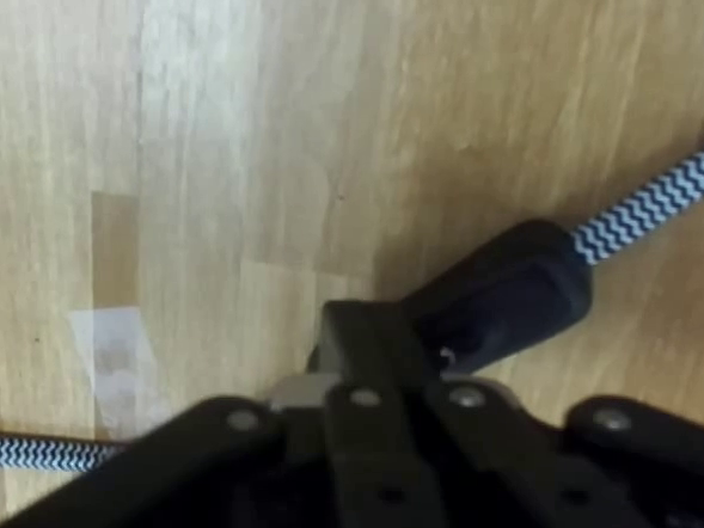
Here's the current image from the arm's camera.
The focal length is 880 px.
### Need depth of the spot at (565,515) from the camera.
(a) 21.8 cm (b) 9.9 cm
(b)

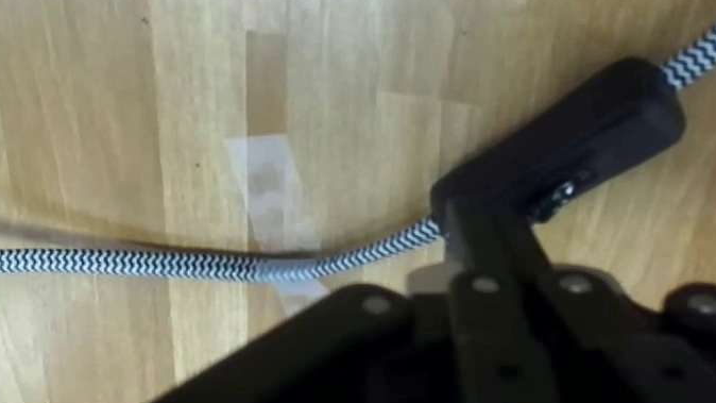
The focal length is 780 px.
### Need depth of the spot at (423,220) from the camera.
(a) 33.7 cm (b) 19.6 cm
(b)

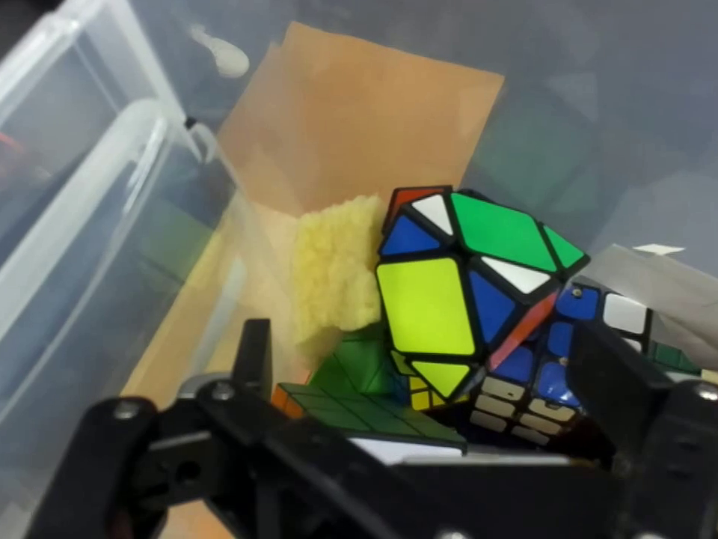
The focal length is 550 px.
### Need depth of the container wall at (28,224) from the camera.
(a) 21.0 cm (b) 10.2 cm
(b)

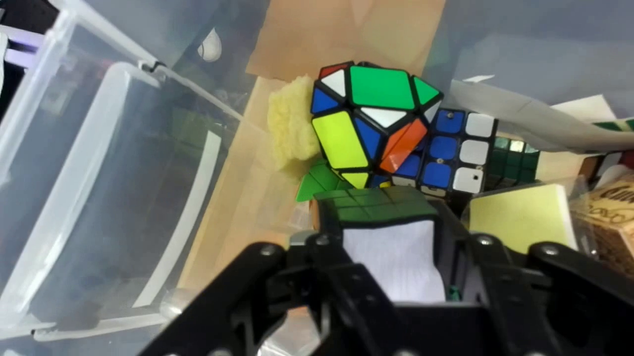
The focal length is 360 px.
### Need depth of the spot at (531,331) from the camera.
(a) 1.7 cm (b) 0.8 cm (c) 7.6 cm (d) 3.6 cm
(c)

